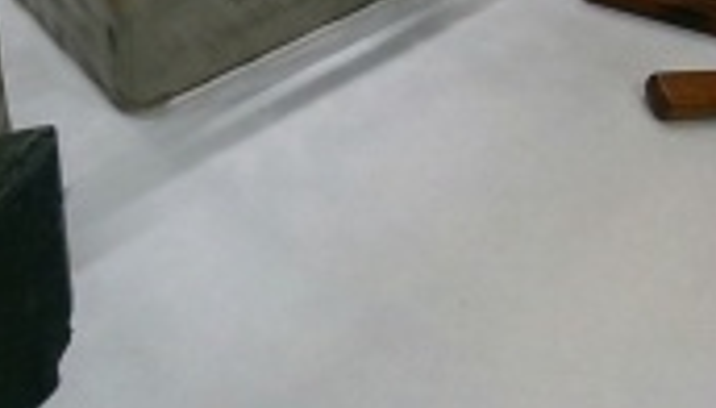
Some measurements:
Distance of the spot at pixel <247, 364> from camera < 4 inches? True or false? False.
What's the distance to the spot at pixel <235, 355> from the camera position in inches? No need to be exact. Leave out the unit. 9
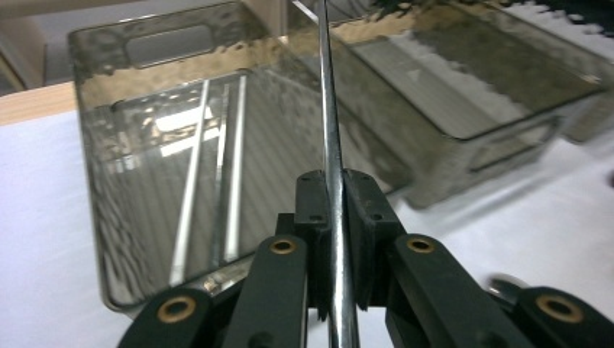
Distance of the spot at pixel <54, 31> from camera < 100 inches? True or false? True.
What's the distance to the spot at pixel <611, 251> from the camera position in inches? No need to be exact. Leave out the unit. 9
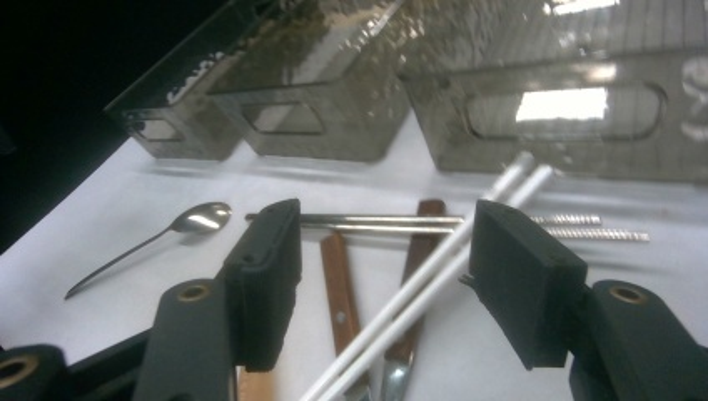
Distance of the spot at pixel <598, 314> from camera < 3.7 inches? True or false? True.
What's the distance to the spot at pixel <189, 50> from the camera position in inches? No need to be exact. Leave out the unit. 19
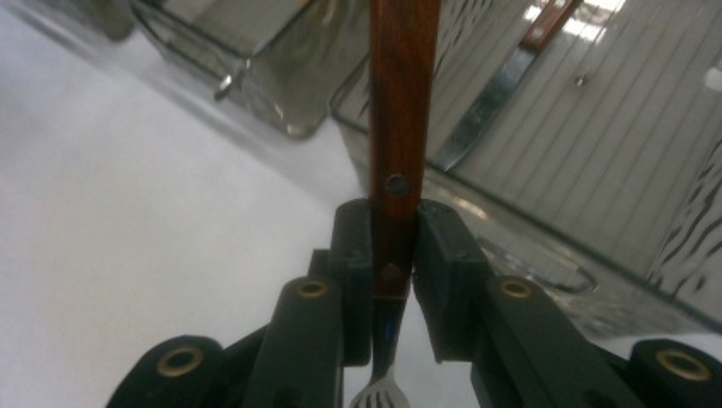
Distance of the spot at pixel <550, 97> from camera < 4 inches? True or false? False.
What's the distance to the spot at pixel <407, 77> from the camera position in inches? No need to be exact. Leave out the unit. 3
